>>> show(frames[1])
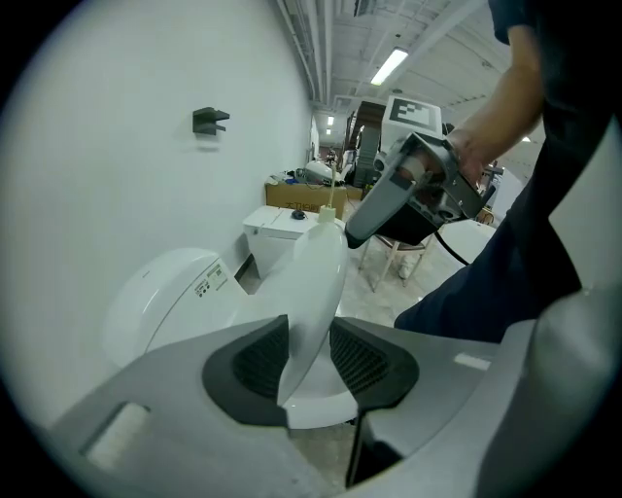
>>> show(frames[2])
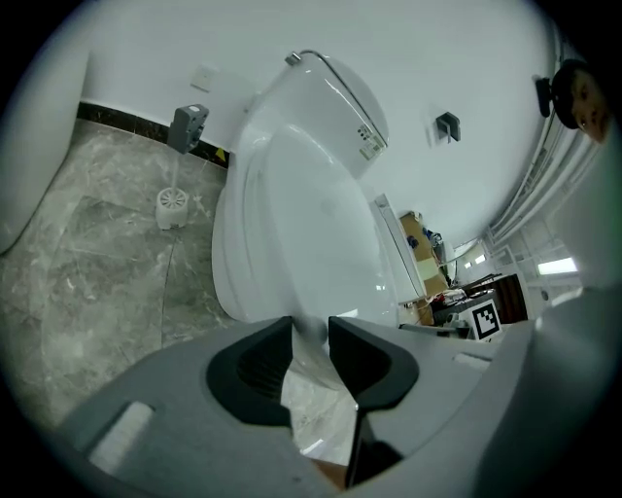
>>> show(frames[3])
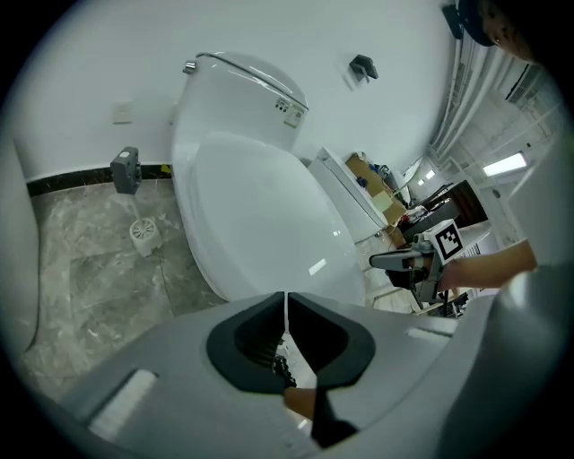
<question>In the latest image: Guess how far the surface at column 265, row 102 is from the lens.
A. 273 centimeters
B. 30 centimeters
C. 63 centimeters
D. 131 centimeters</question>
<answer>B</answer>
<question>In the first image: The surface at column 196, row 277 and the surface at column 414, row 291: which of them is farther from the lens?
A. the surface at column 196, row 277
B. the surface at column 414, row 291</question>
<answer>B</answer>
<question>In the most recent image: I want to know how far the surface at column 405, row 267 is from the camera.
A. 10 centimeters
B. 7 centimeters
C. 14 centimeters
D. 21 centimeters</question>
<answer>D</answer>
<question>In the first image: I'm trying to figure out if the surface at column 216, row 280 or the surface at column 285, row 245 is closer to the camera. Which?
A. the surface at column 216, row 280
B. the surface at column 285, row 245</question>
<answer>A</answer>
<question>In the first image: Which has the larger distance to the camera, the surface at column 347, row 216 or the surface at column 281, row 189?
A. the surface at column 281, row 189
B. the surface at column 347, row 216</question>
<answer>B</answer>
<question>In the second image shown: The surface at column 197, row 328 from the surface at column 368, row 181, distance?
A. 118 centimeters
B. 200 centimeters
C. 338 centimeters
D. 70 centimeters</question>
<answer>A</answer>
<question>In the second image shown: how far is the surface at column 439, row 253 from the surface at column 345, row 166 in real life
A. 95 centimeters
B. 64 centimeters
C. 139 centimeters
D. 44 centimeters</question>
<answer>C</answer>
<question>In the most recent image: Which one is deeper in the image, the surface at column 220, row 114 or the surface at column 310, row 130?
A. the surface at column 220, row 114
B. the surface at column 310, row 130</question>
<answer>B</answer>
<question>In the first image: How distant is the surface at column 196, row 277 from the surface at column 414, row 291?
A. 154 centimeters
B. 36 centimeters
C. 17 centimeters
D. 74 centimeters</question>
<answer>A</answer>
